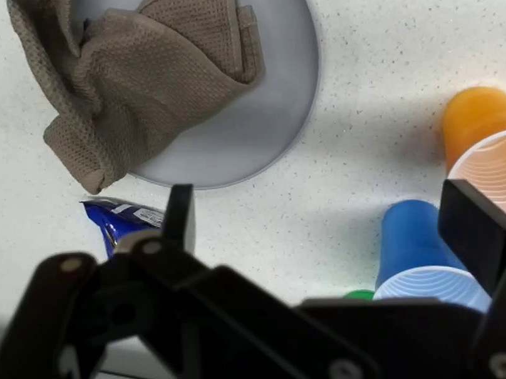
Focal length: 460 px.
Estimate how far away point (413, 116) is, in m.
0.397
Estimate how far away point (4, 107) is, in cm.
49.3
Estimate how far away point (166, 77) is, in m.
0.409
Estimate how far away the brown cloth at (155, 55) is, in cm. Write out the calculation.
True span ≈ 18.2 cm
Endpoints: (41, 88), (256, 27)
Apparent span = √((256 - 41)² + (88 - 27)²) = 223 px
Depth = focal length · true span / apparent span = 460 · 18.2 / 223 = 37.5 cm
